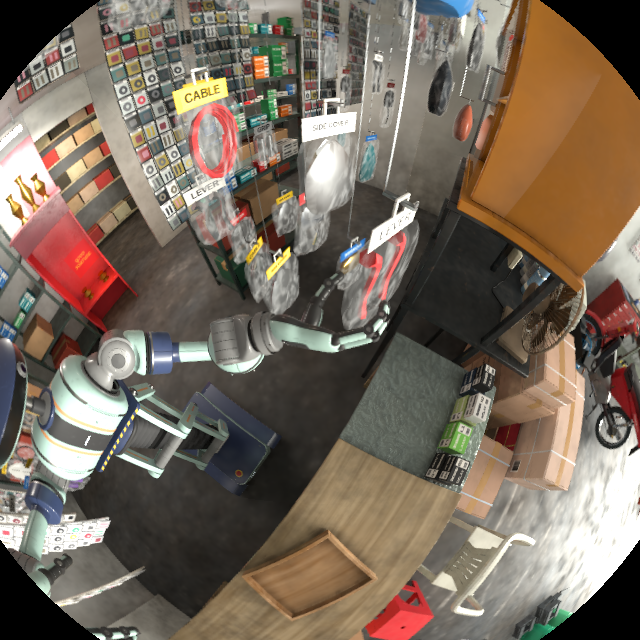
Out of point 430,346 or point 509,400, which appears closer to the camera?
point 509,400

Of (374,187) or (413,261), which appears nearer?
(413,261)

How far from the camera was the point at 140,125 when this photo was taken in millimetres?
459

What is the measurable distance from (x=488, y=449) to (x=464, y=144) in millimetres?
2844

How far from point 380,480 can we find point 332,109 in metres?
2.13

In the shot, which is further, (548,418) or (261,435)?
(261,435)

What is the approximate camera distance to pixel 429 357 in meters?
0.87

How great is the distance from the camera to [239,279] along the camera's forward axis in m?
1.79

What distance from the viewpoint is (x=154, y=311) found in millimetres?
1912

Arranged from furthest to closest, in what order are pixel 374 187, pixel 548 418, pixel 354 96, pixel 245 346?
1. pixel 374 187
2. pixel 354 96
3. pixel 548 418
4. pixel 245 346

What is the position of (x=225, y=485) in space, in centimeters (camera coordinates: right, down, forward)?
(-59.8, 104.7, 113.6)

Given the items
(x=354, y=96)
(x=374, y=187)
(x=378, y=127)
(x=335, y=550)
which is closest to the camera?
(x=335, y=550)

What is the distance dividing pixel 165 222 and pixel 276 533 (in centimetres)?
305.3

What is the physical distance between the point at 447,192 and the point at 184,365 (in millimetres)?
3411

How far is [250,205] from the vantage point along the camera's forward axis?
1485mm

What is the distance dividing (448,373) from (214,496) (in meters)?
1.65

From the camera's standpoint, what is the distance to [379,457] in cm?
68.9

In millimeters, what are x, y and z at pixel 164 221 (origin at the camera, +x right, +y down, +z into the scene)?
(-1864, -1181, 2199)

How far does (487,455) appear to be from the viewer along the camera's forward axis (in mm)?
827

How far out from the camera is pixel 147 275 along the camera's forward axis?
7.047ft

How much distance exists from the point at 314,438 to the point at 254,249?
125.8 cm

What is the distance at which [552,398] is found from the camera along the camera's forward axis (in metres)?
0.63

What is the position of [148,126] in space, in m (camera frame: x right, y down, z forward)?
(-0.648, -0.731, 0.490)
